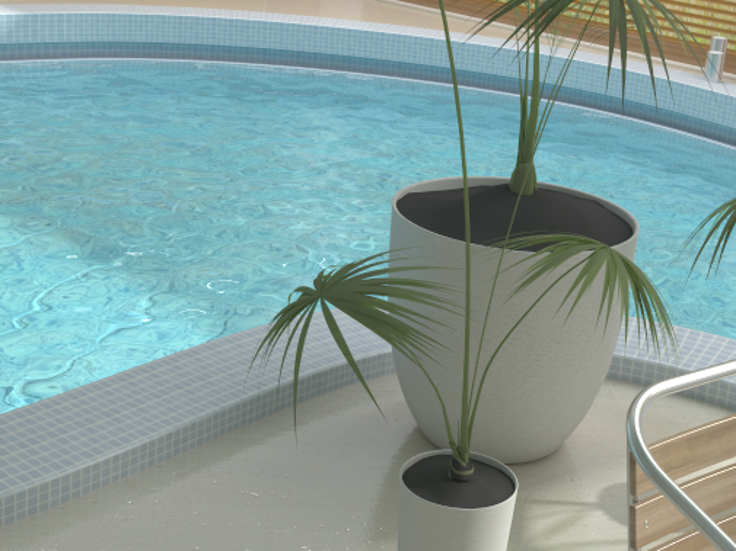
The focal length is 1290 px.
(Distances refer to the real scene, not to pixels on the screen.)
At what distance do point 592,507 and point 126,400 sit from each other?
125 cm

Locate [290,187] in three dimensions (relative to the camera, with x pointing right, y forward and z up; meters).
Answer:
(-0.39, 6.59, 0.45)

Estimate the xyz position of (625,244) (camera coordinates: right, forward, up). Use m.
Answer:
(0.65, 3.24, 0.08)

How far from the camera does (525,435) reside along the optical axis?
3.36 m

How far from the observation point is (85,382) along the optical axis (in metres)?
4.35

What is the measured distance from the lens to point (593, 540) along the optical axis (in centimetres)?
315

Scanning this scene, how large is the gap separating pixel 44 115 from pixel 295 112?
4.96ft

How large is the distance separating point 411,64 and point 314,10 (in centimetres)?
137

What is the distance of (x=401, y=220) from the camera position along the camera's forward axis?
10.8 ft

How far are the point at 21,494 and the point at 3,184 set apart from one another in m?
3.49

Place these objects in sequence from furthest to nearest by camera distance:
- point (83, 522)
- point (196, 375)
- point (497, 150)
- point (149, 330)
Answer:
point (497, 150), point (149, 330), point (196, 375), point (83, 522)

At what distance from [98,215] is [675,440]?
4.20 m

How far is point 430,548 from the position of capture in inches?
105

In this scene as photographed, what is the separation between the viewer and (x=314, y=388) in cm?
376

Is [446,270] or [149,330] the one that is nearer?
[446,270]

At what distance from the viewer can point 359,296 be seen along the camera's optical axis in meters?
2.49

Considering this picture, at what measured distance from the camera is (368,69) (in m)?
9.45

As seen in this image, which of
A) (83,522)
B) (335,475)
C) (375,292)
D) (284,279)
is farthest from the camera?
(284,279)

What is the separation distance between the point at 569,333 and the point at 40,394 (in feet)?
6.14

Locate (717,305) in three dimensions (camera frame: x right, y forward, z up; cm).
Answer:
(149, 544, -13)

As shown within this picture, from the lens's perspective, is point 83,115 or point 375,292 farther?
point 83,115

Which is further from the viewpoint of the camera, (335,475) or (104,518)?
(335,475)

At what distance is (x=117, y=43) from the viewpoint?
9240 mm
